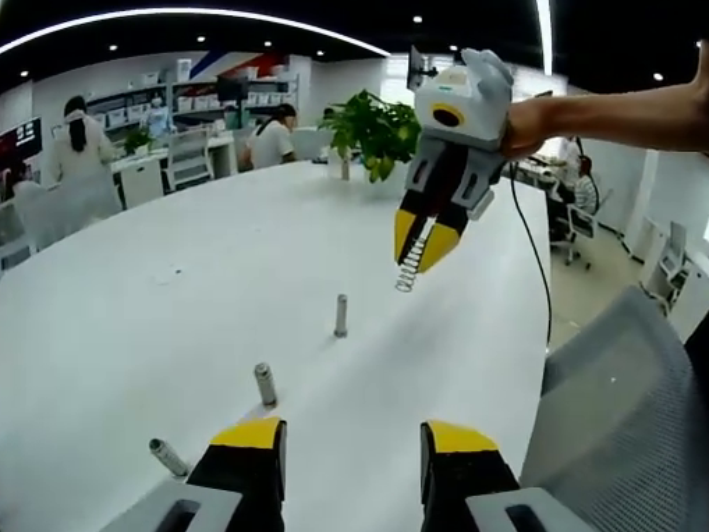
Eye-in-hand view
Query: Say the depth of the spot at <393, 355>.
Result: 33.8 centimetres.
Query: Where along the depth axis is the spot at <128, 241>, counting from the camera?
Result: 58.2 centimetres.
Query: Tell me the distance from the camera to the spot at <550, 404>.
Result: 28.8 centimetres.
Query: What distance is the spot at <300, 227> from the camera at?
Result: 66.4 centimetres.
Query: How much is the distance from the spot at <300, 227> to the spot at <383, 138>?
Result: 35.8 centimetres.
